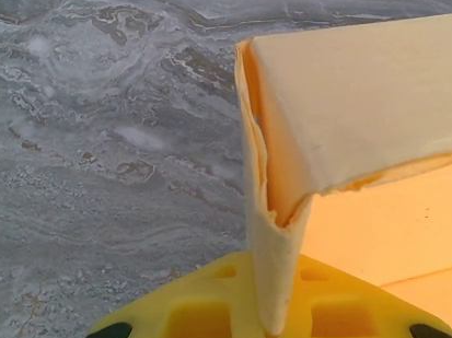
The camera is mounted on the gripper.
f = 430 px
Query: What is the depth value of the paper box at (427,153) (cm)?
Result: 5.6 cm
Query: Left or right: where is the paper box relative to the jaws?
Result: right
